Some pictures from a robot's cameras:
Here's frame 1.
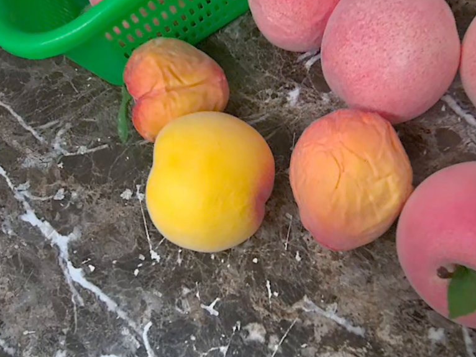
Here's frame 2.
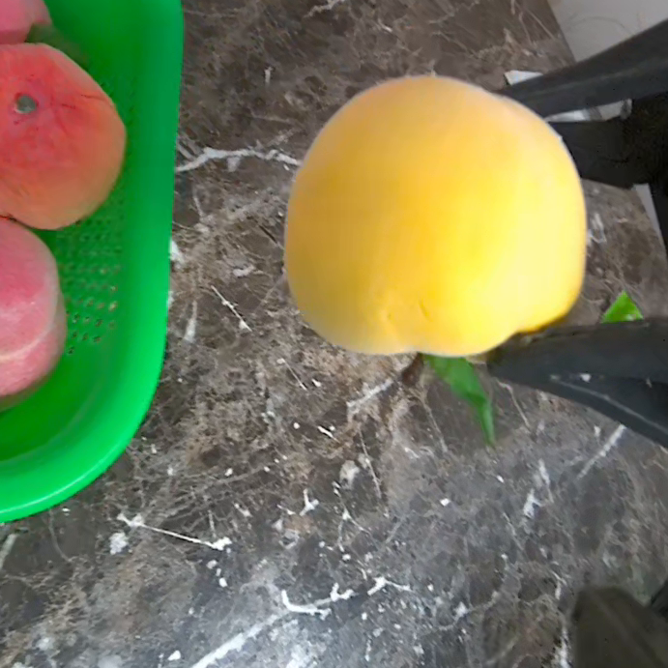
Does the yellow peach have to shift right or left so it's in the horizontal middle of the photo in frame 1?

Left

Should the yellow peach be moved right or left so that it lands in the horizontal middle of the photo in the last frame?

Left

